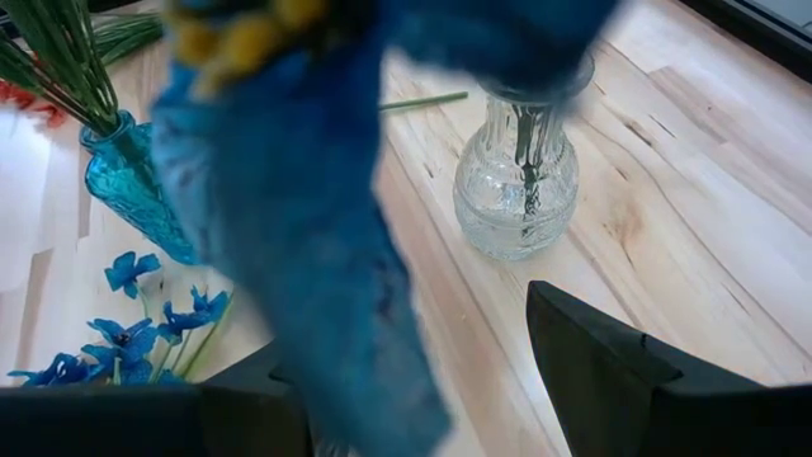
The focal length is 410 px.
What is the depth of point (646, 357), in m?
0.065
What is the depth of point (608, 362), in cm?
6.8
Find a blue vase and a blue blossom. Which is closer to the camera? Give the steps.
Blue vase: pixel (119, 175), depth ≈ 24.3 cm
Blue blossom: pixel (122, 274), depth ≈ 27.9 cm
Depths: 24.3 < 27.9
Answer: blue vase
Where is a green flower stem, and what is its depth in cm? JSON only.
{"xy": [433, 100], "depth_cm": 37.3}
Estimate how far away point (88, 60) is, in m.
0.206
